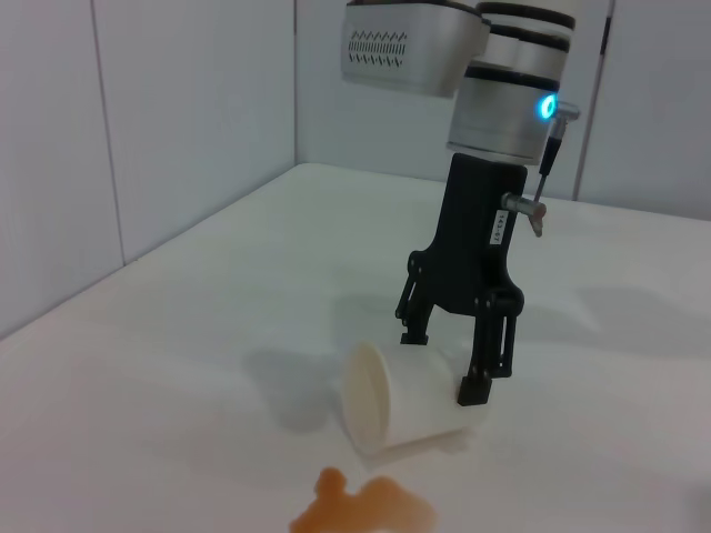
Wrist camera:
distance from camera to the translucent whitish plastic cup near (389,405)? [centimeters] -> 40.8
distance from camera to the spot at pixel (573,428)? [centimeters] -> 46.9
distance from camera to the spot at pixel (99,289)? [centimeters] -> 61.7
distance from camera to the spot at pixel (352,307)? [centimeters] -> 60.8
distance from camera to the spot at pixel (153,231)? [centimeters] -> 69.2
